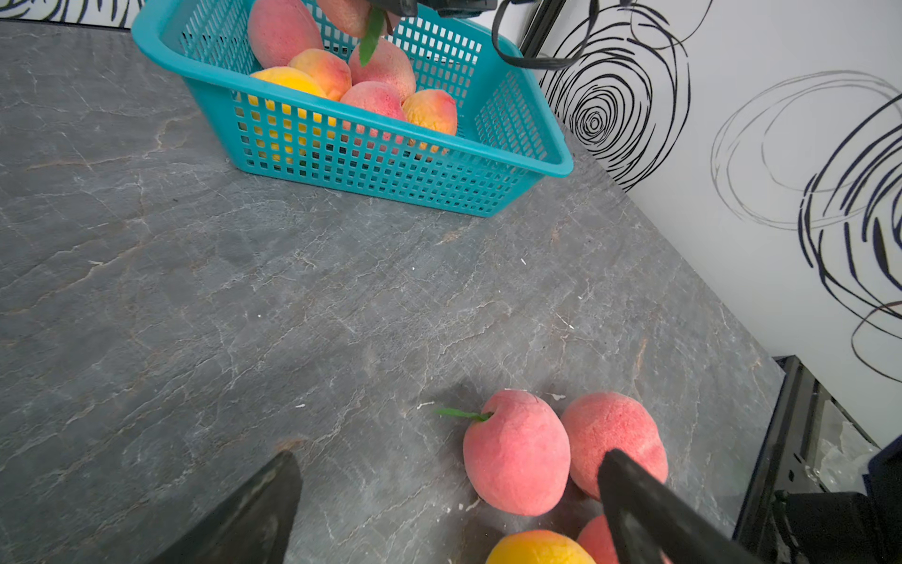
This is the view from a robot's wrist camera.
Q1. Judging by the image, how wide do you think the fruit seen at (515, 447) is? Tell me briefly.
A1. Around 6.9 centimetres across.

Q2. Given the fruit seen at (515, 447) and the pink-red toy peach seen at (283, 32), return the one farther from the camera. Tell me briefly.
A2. Farther: the pink-red toy peach

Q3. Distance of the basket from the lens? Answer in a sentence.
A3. I'd say 26.3 centimetres.

